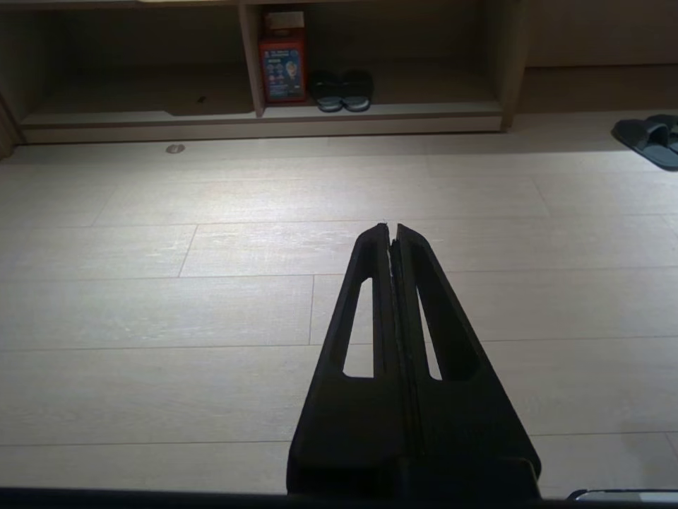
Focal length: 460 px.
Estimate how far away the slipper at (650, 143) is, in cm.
138.0
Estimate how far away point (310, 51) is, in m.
1.80
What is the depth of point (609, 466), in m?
0.73
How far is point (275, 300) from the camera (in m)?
1.01
